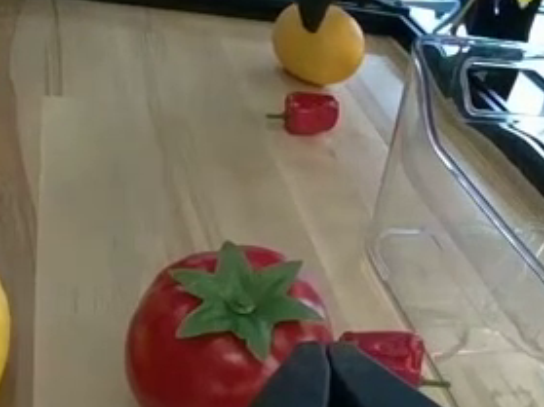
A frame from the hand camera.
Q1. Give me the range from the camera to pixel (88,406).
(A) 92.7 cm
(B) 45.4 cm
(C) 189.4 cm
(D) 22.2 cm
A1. D

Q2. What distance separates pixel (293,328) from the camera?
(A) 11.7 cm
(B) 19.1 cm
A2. B

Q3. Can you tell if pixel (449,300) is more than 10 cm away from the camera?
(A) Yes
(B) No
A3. A

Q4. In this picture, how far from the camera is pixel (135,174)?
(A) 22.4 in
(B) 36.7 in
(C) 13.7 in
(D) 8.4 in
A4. C

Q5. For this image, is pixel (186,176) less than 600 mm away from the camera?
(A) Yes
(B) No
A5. A

